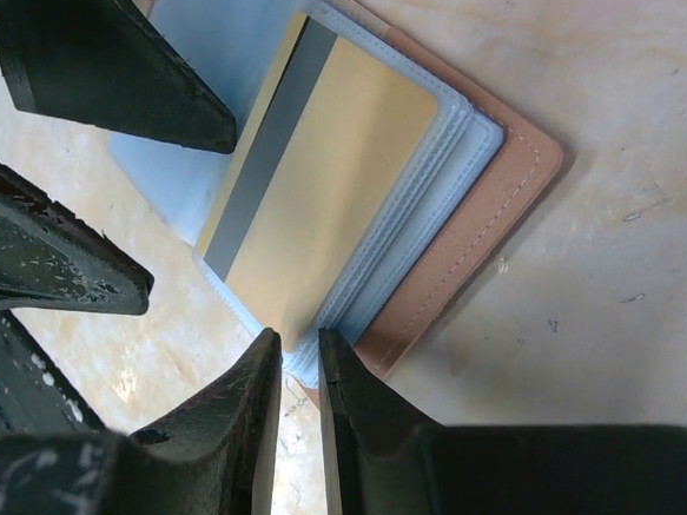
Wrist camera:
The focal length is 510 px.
### i need the depth for point <302, 231>
Reply in plain English.
Roughly 14.8 cm.

### How big is the depth gap between point <235, 109> and point <337, 134>? Reply in plain English.
Roughly 3.1 cm farther from the camera.

### I need to know: is point <143, 305> nearer the camera than point <283, 502> is? True or false?
true

### Checking: how far is point <635, 163> from my camera right now? Reply in plain English.
11.1 cm.

### What distance separates point <469, 171> from the camera? Reply in plain English.
It's about 12.3 cm away.

